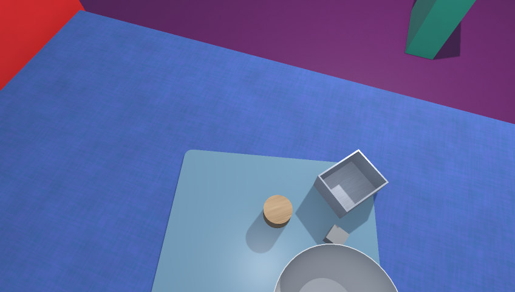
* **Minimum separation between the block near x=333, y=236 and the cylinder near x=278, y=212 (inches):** 2.2
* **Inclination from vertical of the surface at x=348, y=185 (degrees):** 90
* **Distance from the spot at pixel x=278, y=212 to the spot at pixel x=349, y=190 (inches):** 5.1
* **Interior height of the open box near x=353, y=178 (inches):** 1.5
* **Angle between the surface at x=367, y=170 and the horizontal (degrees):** 90
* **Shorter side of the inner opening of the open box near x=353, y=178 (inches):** 2.5
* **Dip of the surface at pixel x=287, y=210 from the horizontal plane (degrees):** 0
